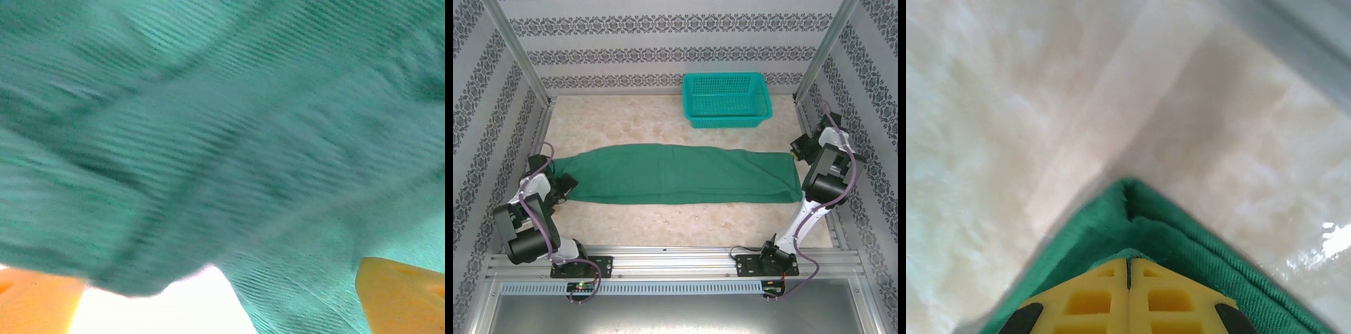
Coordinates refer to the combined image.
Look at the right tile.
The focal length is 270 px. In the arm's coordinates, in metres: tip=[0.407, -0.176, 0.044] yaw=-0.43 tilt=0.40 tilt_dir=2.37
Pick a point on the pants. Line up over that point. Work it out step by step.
Pants: pixel (1135, 216)
Spot straight below the gripper: (1152, 234)
Offset right in the picture ~ -0.008 m
Offset up in the picture ~ 0.007 m
Picture right, in the arm's axes = (cos(yaw), sin(yaw)) = (cos(-0.43), sin(-0.43)) = (0.909, -0.417)
Picture up, in the arm's axes = (-sin(yaw), cos(yaw)) = (0.417, 0.909)
Move = offset right * picture right + offset up * picture up = -0.008 * (0.909, -0.417) + 0.007 * (0.417, 0.909) = (-0.004, 0.010) m
Target = tip + move = (0.407, -0.176) + (-0.004, 0.010) = (0.403, -0.166) m
Length of the move = sqrt((-0.004)**2 + 0.010**2) = 0.011 m
Already lined up (within 0.02 m)? 0.011 < 0.02, so yes
